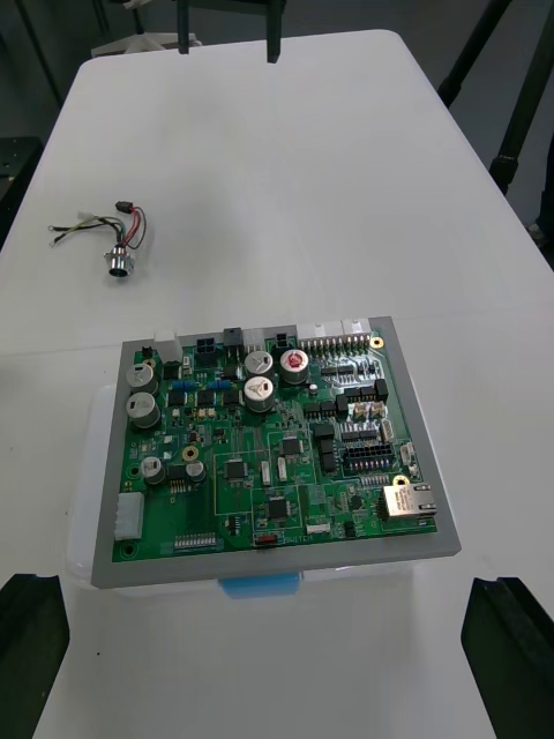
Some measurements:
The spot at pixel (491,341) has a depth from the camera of 484mm.
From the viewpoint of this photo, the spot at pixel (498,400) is 439mm away.
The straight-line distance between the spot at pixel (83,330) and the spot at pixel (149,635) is 334mm.
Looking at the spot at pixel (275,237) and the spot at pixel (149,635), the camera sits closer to the spot at pixel (149,635).
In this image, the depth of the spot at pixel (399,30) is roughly 3025mm.
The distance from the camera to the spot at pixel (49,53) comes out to 2966mm.
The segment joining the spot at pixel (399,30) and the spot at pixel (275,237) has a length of 3326mm.
